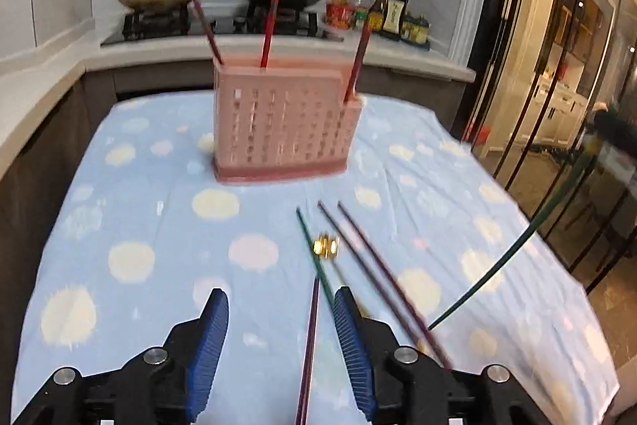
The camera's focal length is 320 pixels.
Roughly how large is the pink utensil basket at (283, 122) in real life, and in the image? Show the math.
Actual size: about 15.6 cm
Opposite edges: (287, 179), (288, 57)
Apparent size = sqrt((288 - 287)^2 + (179 - 57)^2) = 122 px
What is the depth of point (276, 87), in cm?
32.1
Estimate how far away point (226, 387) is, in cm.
21.0
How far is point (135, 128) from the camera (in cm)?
47.3
